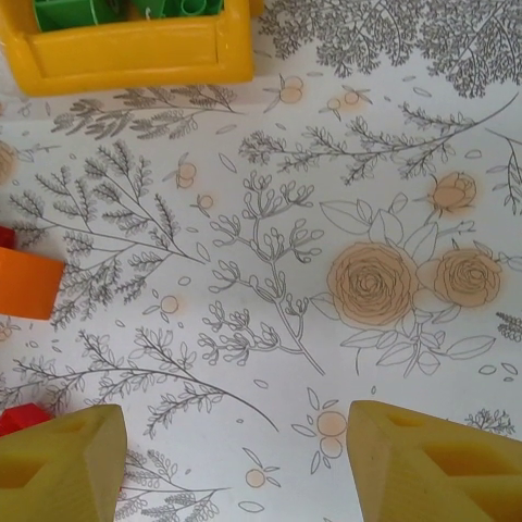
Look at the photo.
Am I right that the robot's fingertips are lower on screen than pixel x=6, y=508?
Nope.

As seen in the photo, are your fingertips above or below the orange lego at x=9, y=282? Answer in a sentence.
In the photo, the fingertips are below the orange lego at x=9, y=282.

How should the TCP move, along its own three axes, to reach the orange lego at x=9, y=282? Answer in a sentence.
You'd move 10.8 centimetres to the left, 2.4 centimetres down and 11.2 centimetres forward.

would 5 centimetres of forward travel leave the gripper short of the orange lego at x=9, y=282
Yep.

